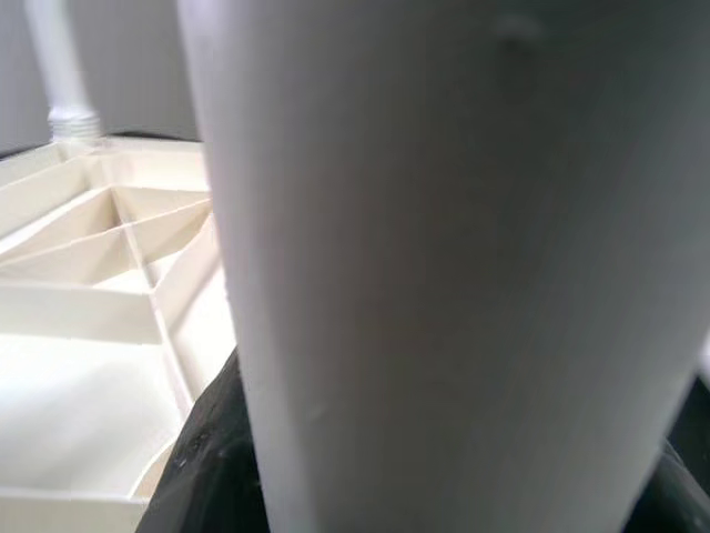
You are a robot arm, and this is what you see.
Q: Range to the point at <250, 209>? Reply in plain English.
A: 2.1 inches from the camera.
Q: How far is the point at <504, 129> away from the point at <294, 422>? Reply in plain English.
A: About 1.8 inches, straight-line.
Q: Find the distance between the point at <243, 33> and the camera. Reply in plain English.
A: I'd estimate 1.9 inches.
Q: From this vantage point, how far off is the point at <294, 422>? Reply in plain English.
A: Close to 2.4 inches.
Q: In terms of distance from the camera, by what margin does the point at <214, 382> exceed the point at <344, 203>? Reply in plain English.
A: By about 0.9 inches.
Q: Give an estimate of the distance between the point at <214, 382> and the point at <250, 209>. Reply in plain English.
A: About 1.3 inches, straight-line.
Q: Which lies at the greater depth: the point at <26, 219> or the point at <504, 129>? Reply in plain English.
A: The point at <26, 219> is further away.
